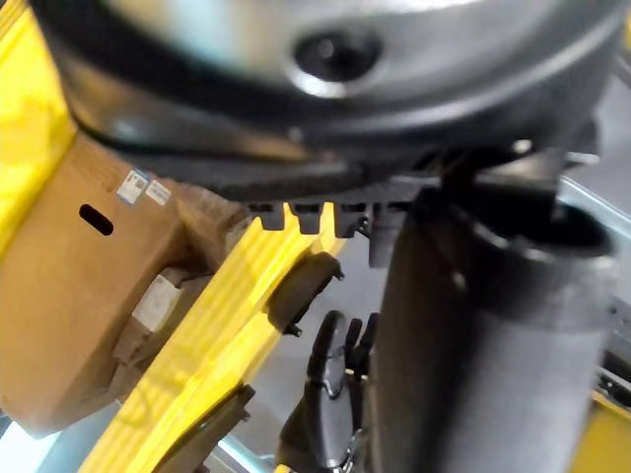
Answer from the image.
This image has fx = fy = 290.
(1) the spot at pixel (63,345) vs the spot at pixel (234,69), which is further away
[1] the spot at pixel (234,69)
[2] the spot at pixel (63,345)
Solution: [2]
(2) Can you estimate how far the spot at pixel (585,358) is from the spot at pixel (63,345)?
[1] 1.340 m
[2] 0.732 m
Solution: [2]
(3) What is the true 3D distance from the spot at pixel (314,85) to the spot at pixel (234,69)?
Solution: 0.011 m
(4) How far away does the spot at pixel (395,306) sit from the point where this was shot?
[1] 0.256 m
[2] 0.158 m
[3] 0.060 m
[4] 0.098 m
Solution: [3]
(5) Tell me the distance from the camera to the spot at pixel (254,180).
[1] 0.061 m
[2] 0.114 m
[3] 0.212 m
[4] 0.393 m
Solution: [1]
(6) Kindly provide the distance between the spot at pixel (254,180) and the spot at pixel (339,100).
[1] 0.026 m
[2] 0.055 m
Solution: [1]
